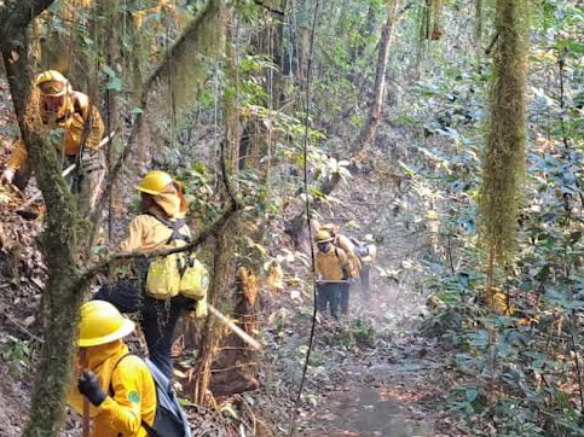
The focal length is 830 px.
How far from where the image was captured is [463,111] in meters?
7.13

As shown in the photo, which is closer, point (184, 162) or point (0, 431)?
point (0, 431)

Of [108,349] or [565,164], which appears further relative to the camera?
[565,164]

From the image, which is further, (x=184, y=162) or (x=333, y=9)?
(x=333, y=9)

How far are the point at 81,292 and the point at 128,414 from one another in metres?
0.87

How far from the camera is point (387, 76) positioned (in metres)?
18.1

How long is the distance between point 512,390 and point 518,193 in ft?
5.32

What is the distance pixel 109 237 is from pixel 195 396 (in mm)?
1658

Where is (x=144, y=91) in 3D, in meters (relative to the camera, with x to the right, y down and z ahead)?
(-1.19, -1.05, 6.86)

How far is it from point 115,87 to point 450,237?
3634 mm

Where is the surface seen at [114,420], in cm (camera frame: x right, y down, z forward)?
(-94, 108, 464)

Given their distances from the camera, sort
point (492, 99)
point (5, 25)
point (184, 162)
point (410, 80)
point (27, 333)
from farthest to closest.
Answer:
point (410, 80) → point (184, 162) → point (27, 333) → point (492, 99) → point (5, 25)

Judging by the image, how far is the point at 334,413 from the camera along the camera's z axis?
31.9 feet

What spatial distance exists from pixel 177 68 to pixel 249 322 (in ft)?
8.88

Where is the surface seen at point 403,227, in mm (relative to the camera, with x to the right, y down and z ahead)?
(1842, 144, 13560)

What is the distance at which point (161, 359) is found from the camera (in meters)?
6.46

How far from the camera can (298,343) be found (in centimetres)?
1046

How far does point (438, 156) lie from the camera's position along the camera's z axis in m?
8.77

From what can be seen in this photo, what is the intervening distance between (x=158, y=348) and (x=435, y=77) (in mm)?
6218

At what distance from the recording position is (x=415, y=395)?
32.1 feet

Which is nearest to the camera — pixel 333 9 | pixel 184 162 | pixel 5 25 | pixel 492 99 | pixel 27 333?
pixel 5 25

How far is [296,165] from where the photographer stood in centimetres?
862

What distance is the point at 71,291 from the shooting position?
4107 millimetres
